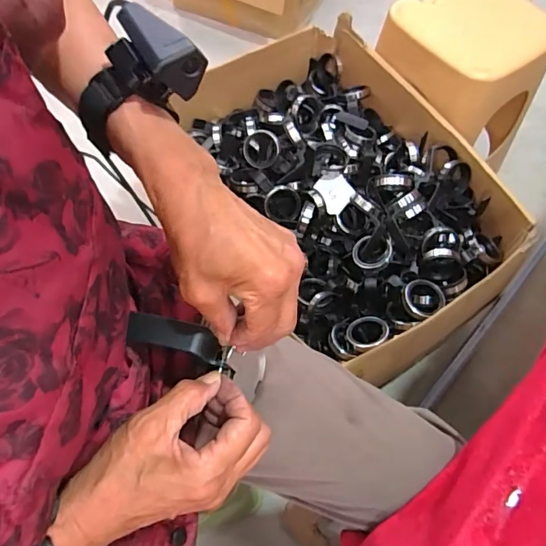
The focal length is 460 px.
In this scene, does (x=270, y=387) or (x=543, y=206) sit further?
(x=543, y=206)

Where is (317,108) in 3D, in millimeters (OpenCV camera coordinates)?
(102, -362, 1009)

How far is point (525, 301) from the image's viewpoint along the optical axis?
1110 millimetres

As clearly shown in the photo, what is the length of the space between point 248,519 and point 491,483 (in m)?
0.744

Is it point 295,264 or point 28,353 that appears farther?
point 295,264

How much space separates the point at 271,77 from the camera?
1.072 meters

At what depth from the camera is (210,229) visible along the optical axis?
0.288 m

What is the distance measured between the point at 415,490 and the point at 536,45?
2.895 feet

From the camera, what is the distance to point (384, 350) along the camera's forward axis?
2.372 feet

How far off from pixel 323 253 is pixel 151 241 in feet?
1.864

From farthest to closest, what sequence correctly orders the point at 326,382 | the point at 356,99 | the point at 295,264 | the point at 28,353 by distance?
1. the point at 356,99
2. the point at 326,382
3. the point at 295,264
4. the point at 28,353

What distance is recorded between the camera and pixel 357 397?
39.7 centimetres

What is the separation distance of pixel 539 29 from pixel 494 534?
0.957 m

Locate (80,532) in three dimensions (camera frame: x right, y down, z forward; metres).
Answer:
(-0.114, 0.155, 0.286)

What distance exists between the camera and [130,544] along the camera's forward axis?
0.383 m

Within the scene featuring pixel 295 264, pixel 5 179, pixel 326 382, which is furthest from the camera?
pixel 326 382

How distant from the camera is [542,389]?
1.057ft

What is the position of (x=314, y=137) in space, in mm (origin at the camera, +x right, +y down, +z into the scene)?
(93, -293, 995)

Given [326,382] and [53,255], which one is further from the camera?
[326,382]

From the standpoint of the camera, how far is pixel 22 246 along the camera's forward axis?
190 mm

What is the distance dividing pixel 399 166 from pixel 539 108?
2.738ft

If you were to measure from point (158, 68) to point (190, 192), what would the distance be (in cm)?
7.5

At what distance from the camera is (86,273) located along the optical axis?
0.232 m
